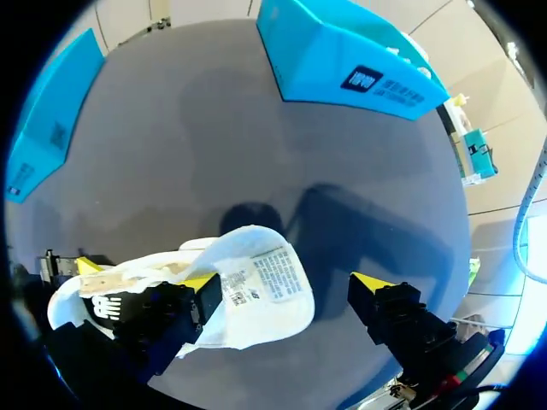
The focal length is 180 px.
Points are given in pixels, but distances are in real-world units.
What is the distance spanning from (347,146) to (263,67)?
0.196m

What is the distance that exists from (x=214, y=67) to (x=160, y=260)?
0.964 ft

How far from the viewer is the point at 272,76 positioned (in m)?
0.236

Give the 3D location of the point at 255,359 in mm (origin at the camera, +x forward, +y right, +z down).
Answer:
(178, -40, 201)

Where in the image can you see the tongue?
(265, 277)

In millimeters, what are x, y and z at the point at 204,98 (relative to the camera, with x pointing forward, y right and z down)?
(201, -115, -158)

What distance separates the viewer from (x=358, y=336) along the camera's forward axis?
224mm

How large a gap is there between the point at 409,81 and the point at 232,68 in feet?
0.968

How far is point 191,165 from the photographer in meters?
0.189

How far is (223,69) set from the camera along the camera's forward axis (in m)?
0.213

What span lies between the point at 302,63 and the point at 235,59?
151 millimetres

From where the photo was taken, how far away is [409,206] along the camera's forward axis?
286 millimetres

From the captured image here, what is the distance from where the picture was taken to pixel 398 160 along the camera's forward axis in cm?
29.2

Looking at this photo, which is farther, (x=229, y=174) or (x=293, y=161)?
(x=293, y=161)

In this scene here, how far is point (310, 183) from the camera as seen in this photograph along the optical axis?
22.9 cm

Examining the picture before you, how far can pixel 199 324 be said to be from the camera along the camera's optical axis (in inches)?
2.82

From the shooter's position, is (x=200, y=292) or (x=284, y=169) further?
(x=284, y=169)

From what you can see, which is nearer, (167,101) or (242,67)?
(167,101)
